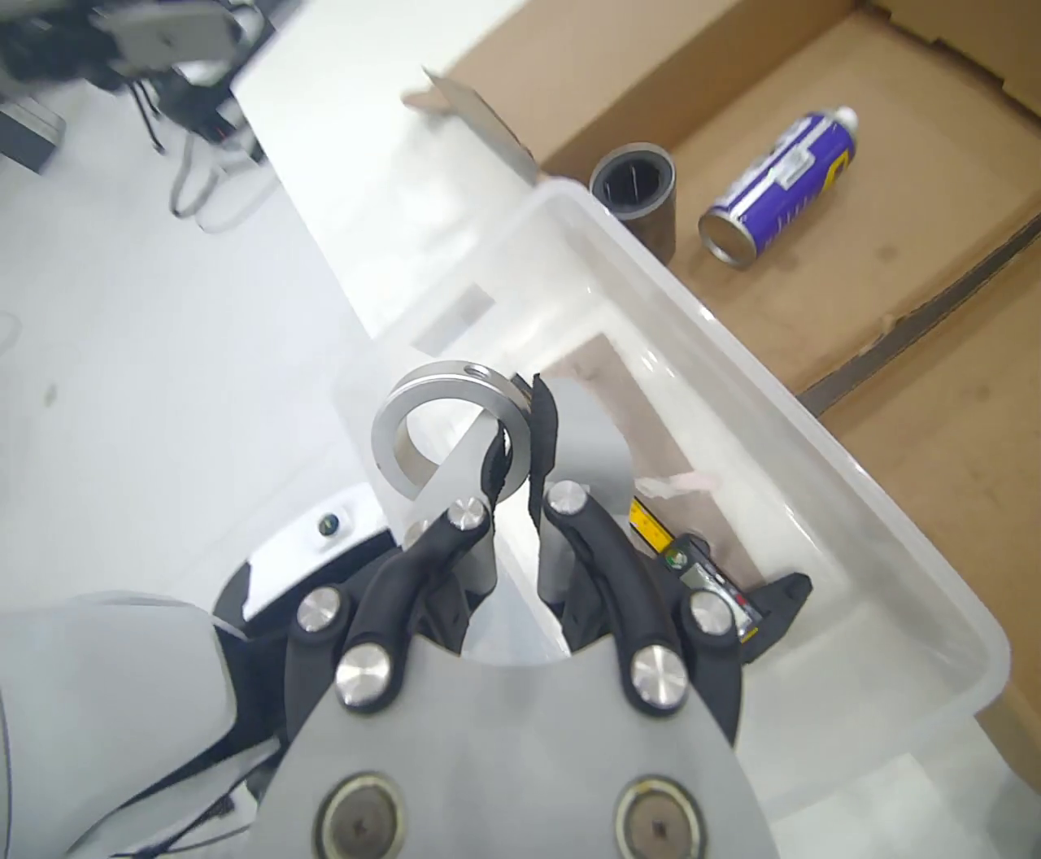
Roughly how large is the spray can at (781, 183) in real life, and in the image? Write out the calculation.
Actual size ~ 11.7 cm
Opposite edges: (712, 252), (854, 113)
Size in pixels = sqrt((854 - 712)**2 + (252 - 113)**2) = 199 px
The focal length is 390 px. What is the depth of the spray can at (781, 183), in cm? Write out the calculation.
Depth = focal length * actual size / size in pixels = 390 * 11.7 / 199 = 22.9 cm
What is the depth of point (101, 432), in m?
1.838
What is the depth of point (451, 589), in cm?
8.4
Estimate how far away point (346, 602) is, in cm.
7.1
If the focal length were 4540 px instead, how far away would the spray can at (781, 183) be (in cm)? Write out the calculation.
Depth = focal length * actual size / size in pixels = 4540 * 11.7 / 199 = 266.9 cm
